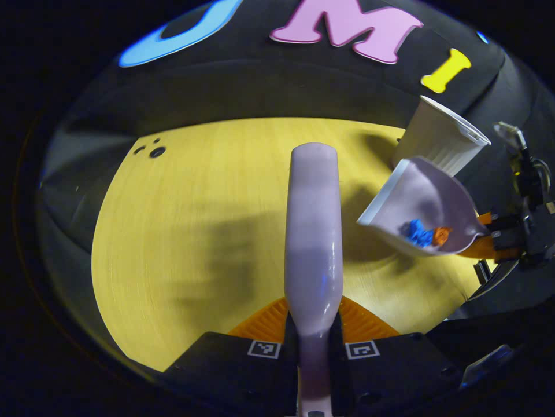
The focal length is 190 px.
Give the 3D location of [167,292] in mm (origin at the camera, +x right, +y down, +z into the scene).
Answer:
(-212, 170, 266)

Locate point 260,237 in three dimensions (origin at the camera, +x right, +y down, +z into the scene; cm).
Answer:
(-3.1, 5.8, 32.1)

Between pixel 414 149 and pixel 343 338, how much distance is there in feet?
1.52

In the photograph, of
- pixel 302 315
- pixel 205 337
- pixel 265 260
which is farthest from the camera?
pixel 265 260

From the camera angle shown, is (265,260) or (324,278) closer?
(324,278)

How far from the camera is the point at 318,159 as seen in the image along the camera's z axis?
0.434 ft

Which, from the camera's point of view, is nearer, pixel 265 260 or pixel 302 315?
pixel 302 315

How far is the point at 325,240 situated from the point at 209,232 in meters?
0.27

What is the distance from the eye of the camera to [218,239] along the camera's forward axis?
1.047ft

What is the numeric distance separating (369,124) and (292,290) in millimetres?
695

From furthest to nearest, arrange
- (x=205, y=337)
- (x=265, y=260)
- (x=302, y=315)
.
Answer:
(x=265, y=260)
(x=302, y=315)
(x=205, y=337)

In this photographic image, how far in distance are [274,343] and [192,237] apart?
300 mm

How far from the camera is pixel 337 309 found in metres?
0.10

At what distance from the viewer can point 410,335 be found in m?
0.05

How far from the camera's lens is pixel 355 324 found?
8.4 centimetres

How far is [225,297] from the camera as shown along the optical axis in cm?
26.4

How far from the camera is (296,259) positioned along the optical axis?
0.11m

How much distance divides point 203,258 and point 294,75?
0.53m

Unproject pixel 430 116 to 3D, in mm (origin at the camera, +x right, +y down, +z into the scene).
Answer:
(311, -233, 245)

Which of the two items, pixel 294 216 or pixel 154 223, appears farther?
pixel 154 223

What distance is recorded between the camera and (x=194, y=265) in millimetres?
293

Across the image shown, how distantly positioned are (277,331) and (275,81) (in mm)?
568

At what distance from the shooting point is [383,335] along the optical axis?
0.215ft
